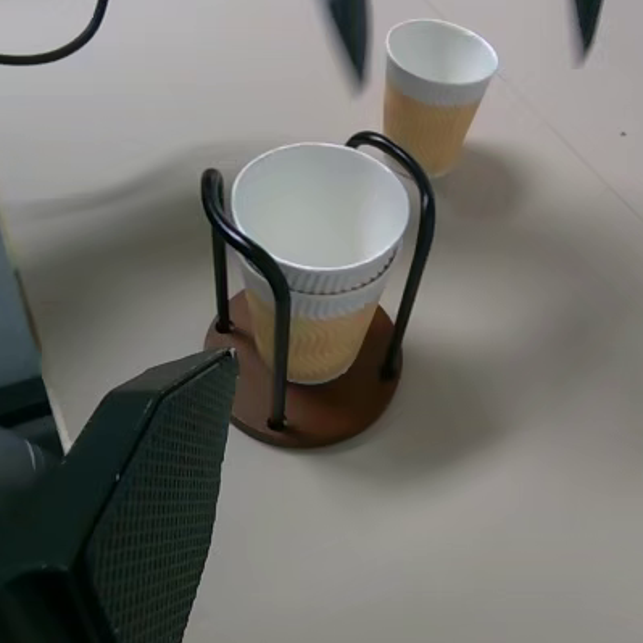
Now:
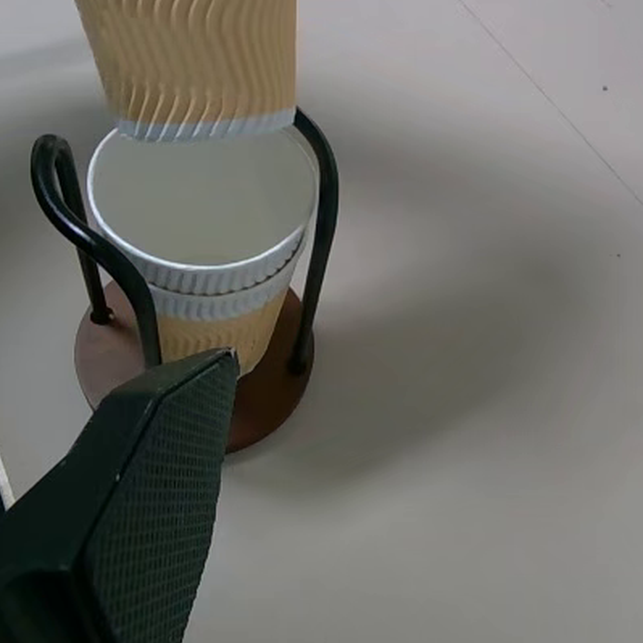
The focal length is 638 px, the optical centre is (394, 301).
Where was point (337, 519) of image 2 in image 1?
[428, 509]
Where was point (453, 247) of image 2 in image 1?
[518, 273]
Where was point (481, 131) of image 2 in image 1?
[536, 172]
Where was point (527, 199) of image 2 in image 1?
[582, 231]
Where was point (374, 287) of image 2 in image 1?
[449, 308]
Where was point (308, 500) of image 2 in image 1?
[401, 492]
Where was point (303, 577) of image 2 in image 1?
[401, 559]
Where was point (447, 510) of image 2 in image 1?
[527, 503]
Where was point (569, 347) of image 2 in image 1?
[630, 361]
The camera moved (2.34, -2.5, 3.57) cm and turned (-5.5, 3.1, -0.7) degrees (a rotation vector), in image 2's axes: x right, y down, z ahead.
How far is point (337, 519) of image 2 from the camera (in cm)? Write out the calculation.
Match in image 1: (428, 509)
Lens distortion: small
With the camera's turn undone = (428, 509) rotated by (5.5, -3.1, 0.7) degrees = (391, 443)
Disparity in y = 443 − 519 = -76 px
Pixels from centre = 443 − 301 = 142 px
Depth = (focal length × move down − pixels from centre × move ahead) ÷ disparity = (638 × (-2.5) − 142 × 3.57) ÷ (-76) = (-1595 − 506.94) ÷ (-76) = -2101.94 ÷ (-76) = 27.7 cm
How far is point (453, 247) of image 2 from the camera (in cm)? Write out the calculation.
Match in image 1: (518, 273)
Lens distortion: small
With the camera's turn undone = (518, 273) rotated by (5.5, -3.1, 0.7) degrees = (484, 213)
Disparity in y = 213 − 247 = -34 px
Pixels from centre = 213 − 301 = -88 px
Depth = (focal length × move down − pixels from centre × move ahead) ÷ disparity = (638 × (-2.5) − (-88) × 3.57) ÷ (-34) = (-1595 − (-314.16)) ÷ (-34) = -1280.84 ÷ (-34) = 37.7 cm
